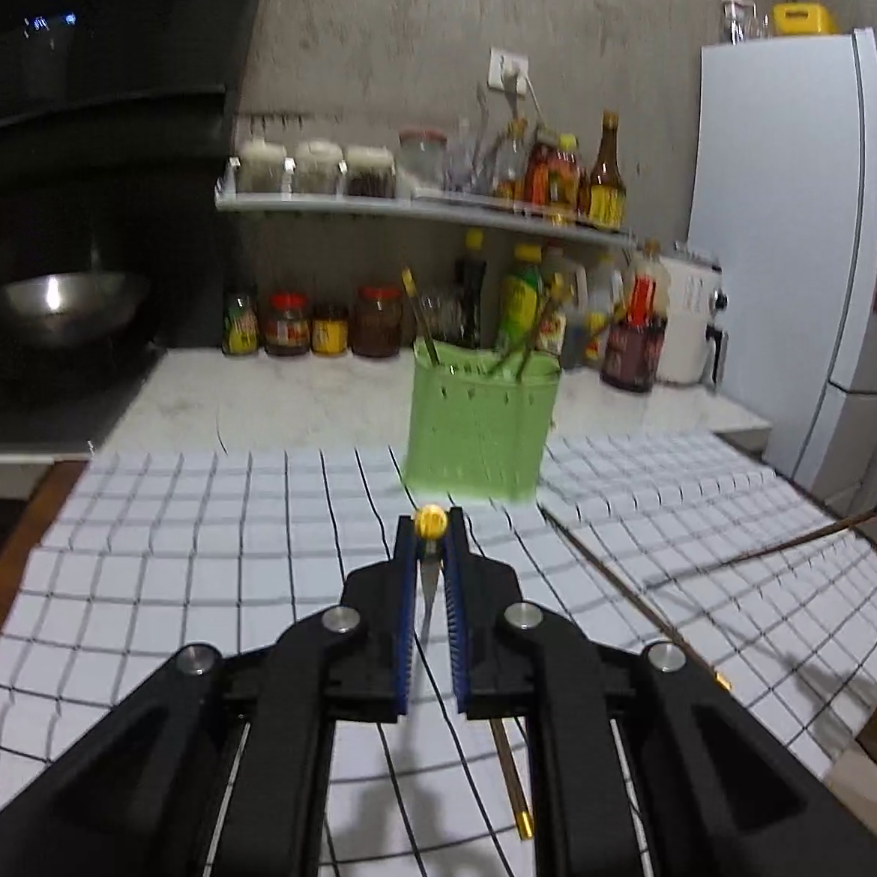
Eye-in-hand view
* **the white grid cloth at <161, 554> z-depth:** 311 mm.
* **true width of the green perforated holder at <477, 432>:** 132 mm.
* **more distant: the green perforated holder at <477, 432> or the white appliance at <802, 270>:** The white appliance.
